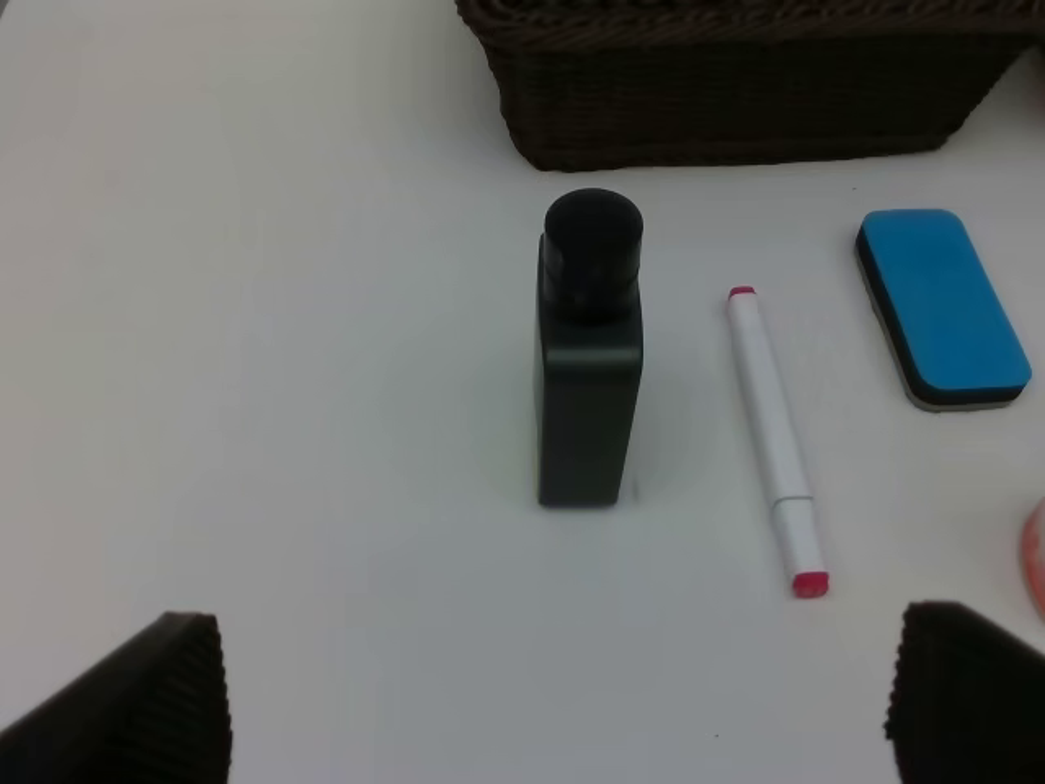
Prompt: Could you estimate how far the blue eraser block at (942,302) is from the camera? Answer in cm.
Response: 46.2 centimetres.

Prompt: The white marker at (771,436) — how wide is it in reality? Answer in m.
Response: 0.017 metres.

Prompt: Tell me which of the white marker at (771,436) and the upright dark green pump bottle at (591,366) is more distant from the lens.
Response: The white marker.

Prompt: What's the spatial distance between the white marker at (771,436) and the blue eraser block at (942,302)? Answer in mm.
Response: 114 millimetres.

